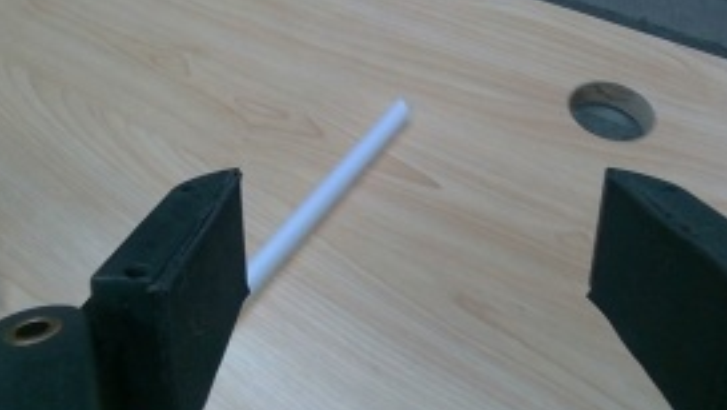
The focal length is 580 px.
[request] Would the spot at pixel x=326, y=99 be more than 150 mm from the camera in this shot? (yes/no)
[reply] yes
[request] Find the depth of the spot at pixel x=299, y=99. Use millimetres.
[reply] 338
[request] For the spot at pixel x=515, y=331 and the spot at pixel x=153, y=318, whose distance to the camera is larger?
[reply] spot at pixel x=515, y=331
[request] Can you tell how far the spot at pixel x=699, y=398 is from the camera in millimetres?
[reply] 75
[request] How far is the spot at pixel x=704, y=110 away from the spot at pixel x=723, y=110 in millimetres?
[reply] 11
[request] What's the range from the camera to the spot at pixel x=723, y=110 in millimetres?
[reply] 330
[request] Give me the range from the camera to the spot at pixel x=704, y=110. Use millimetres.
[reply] 330
